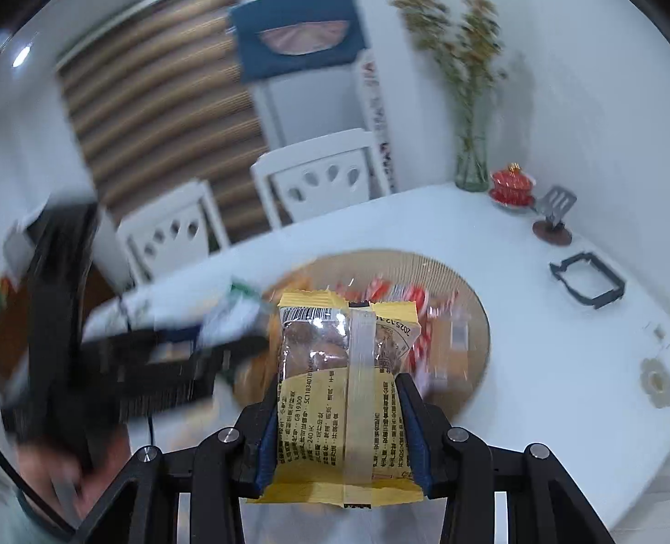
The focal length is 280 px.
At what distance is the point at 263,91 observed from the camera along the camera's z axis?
0.957 metres

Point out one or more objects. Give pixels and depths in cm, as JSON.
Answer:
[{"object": "yellow packet", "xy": [345, 374], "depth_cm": 10.5}]

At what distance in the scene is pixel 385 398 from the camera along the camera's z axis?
10.0cm

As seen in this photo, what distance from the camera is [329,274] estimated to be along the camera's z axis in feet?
1.286

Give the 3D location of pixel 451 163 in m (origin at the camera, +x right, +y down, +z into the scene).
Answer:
(0.327, -0.318, 0.722)

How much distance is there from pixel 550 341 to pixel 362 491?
0.343m

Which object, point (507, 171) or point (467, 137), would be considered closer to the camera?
point (507, 171)

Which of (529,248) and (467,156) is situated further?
(467,156)

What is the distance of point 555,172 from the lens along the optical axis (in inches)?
18.47

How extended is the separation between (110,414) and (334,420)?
11.1cm

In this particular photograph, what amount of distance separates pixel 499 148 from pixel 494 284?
46.5 centimetres

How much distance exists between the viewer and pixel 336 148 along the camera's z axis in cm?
78.4

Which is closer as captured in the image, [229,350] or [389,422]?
[389,422]

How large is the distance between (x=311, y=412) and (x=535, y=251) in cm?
51.9

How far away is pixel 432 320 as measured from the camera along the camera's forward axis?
0.265 metres

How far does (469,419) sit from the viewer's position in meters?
0.239

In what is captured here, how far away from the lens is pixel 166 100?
1.292m

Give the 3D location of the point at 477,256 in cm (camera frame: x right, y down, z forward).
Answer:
(24.9, -3.2, 45.3)
